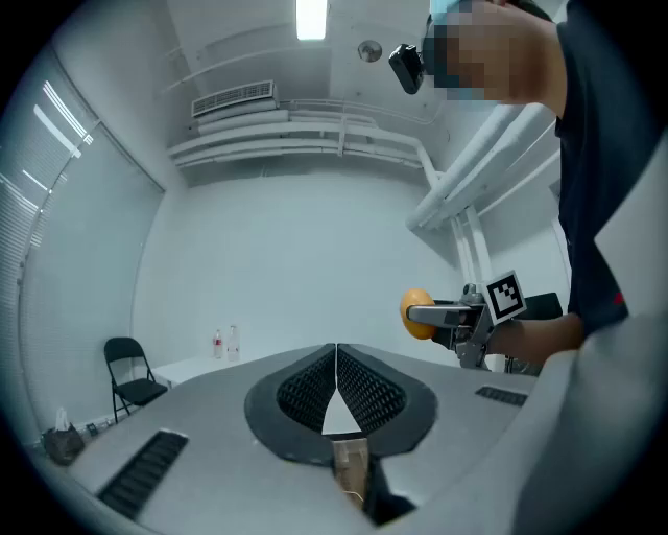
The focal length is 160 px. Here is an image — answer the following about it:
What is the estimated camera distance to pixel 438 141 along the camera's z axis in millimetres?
1376

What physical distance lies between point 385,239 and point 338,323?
959mm

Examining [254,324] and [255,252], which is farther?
[255,252]

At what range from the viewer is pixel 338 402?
1.036 m

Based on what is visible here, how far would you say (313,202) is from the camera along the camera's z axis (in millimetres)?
1657

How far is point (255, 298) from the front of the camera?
131.5cm

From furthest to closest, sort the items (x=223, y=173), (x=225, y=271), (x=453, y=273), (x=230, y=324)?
1. (x=223, y=173)
2. (x=453, y=273)
3. (x=225, y=271)
4. (x=230, y=324)

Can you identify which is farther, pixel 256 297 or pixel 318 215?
pixel 318 215

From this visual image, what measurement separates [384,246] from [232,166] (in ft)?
7.643

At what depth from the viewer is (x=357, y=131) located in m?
1.314

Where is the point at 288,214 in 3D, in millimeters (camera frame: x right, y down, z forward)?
(-500, -560, 1586)

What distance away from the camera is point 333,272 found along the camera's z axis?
4.729 feet

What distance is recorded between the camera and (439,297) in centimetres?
146.5

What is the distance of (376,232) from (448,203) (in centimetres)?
75.4

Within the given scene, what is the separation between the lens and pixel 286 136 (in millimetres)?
1416

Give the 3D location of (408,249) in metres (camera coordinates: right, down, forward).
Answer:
(0.777, -0.194, 1.585)

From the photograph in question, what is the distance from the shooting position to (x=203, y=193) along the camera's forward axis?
162.2 cm

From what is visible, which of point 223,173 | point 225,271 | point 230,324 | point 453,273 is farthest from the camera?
point 223,173

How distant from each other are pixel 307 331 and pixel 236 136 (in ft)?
6.972

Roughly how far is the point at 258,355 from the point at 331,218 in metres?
1.481

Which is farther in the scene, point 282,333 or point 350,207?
point 350,207

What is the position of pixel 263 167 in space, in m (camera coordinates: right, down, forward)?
(-0.960, -1.329, 1.784)

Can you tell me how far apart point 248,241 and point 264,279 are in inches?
17.49
